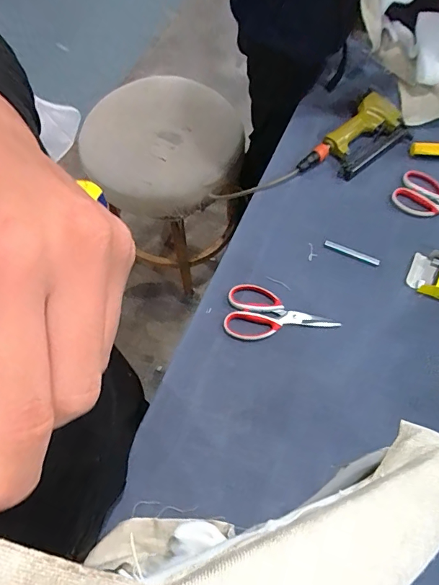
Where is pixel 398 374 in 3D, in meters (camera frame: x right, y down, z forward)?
(0.286, 0.133, 0.652)

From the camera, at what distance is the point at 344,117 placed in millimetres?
905

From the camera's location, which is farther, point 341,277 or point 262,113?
point 262,113

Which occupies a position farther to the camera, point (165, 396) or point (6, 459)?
point (165, 396)

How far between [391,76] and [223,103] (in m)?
0.499

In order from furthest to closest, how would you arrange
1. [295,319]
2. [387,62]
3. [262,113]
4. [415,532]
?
[262,113], [387,62], [295,319], [415,532]

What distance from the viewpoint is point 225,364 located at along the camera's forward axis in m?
0.679

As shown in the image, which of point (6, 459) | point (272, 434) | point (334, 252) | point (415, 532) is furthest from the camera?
point (334, 252)

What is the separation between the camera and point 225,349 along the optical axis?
0.688 m

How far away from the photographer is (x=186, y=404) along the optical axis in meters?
0.650

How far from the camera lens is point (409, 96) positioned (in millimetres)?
938

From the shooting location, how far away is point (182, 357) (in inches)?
27.02

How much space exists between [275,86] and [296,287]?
57.6 centimetres

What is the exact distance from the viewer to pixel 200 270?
65.22 inches

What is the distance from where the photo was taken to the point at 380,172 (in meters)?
0.838

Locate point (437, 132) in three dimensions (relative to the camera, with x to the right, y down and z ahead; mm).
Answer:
(464, -340, 892)

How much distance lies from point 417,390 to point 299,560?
20.93 inches

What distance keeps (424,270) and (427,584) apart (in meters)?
0.486

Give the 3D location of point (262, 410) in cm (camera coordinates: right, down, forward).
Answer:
(6.7, 18.5, 64.2)

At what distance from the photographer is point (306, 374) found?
659mm

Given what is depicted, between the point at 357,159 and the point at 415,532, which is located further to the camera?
the point at 357,159

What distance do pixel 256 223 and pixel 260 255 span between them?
0.246 feet

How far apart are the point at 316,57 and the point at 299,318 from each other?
0.609 m
